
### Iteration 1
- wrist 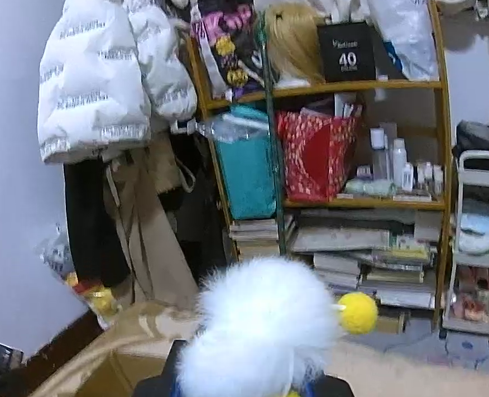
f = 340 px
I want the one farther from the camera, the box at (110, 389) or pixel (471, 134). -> pixel (471, 134)
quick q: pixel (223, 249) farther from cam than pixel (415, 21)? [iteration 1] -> Yes.

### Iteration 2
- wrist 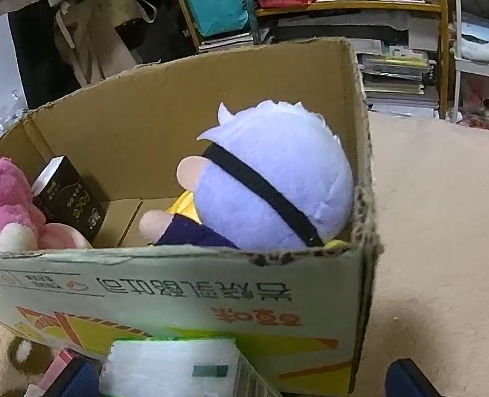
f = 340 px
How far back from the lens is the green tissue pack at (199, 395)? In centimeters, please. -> 8.7
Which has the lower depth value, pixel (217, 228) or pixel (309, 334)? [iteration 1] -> pixel (309, 334)
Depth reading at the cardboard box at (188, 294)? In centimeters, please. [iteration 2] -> 8.7
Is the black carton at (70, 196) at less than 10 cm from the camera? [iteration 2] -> No.
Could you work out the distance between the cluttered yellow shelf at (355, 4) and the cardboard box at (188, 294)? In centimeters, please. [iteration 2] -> 87.7
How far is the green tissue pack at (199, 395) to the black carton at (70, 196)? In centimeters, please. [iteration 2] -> 20.3
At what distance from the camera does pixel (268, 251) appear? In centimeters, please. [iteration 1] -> 107.1
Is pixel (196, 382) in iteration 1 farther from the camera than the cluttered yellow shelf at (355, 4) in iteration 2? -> No.
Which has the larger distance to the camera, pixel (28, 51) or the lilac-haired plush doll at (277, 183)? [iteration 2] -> pixel (28, 51)
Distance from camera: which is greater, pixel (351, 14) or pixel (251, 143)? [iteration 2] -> pixel (351, 14)
